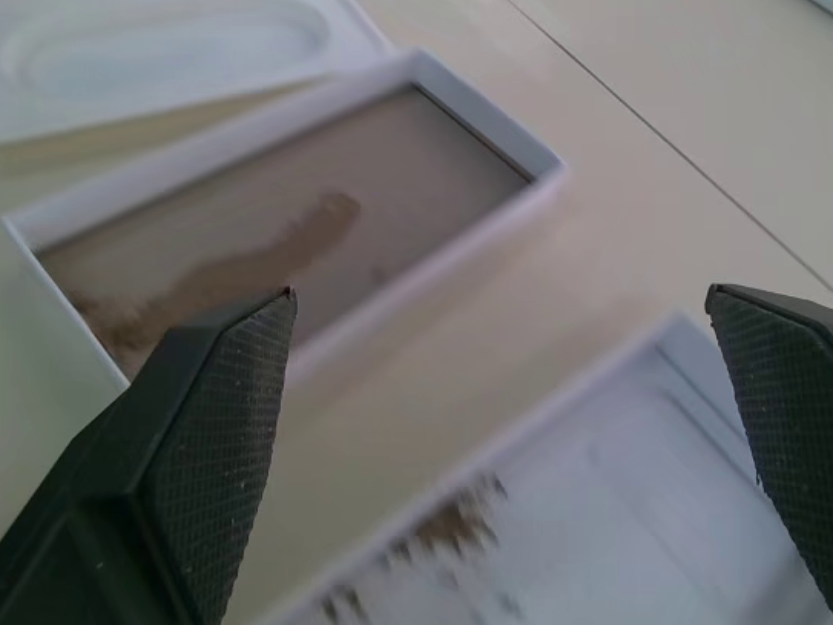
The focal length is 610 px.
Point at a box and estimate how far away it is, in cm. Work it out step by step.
Pixel: (298, 228)
Edge pixels: (59, 335), (531, 136)
Span in pixels = sqrt((531 - 59)^2 + (335 - 136)^2) = 512 px
Physical span ≈ 19.6 cm
Depth = focal length * physical span / span in pixels = 610 * 19.6 / 512 = 23.4 cm
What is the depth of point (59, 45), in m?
0.262
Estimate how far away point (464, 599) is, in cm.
16.2
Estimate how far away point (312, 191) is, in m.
0.238
